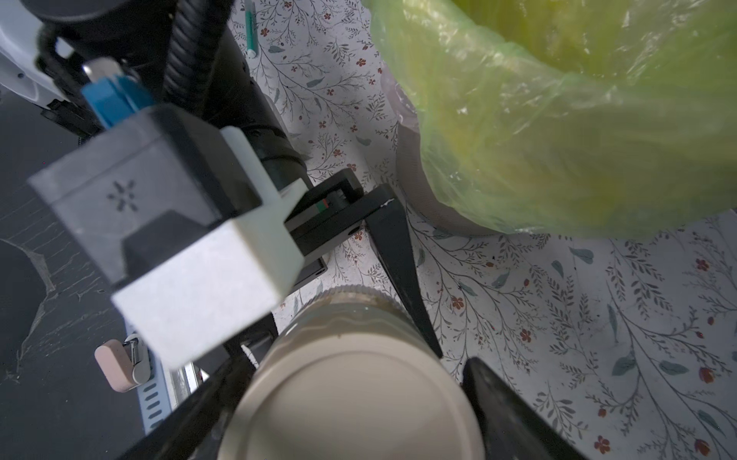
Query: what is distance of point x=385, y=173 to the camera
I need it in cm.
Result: 41.0 cm
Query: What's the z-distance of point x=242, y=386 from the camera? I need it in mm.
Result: 93 mm
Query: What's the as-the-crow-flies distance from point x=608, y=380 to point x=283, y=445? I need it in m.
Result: 0.424 m
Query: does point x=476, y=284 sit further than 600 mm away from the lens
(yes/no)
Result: No
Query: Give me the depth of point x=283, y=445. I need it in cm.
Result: 7.4 cm
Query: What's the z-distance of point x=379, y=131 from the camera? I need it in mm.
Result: 430 mm
